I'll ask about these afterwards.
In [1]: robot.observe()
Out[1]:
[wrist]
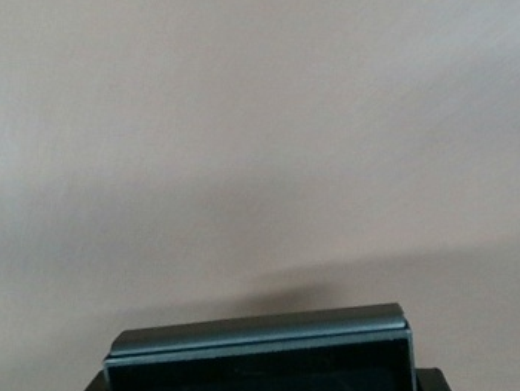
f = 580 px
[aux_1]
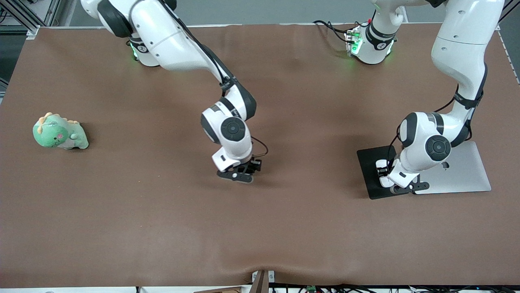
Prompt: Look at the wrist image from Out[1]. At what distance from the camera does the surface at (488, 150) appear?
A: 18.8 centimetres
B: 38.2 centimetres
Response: A

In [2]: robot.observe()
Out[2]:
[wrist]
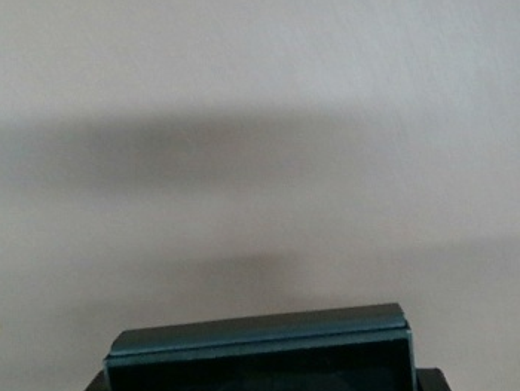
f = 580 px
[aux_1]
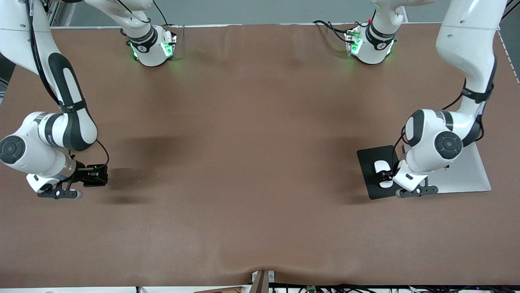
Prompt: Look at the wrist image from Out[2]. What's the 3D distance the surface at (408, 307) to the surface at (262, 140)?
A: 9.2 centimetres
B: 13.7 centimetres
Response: A

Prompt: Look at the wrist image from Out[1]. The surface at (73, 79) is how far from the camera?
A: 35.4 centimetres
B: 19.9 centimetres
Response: B

